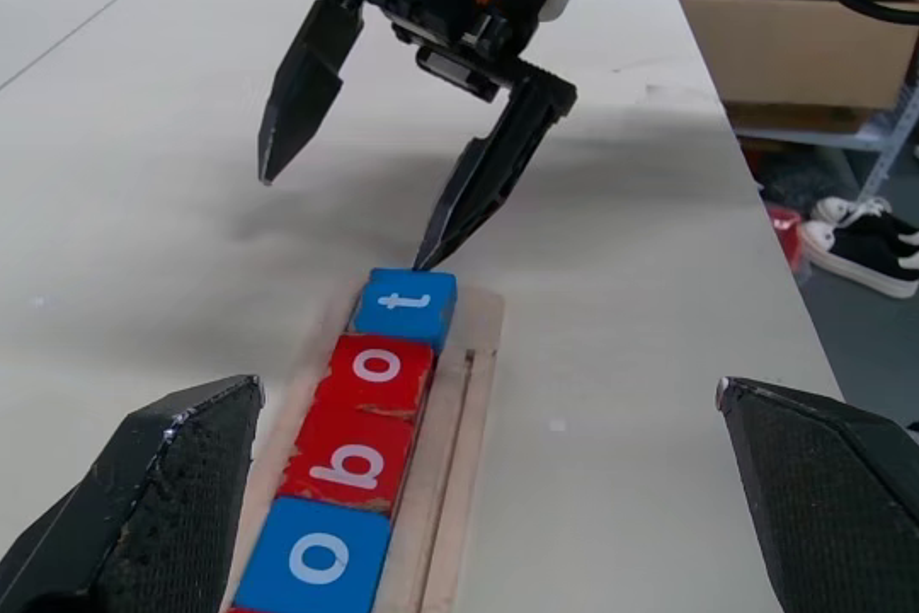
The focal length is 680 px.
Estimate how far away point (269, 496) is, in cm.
18.1
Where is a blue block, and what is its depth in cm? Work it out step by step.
Position in the image: (319, 554)
Endpoints: (256, 546), (377, 580)
Apparent size = √((377 − 256)² + (580 − 546)²) = 126 px
Real size ≈ 2.9 cm
Distance = focal length × real size / apparent size = 680 × 2.9 / 126 = 15.7 cm
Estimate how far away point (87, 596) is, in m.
0.056
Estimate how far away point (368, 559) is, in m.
0.157
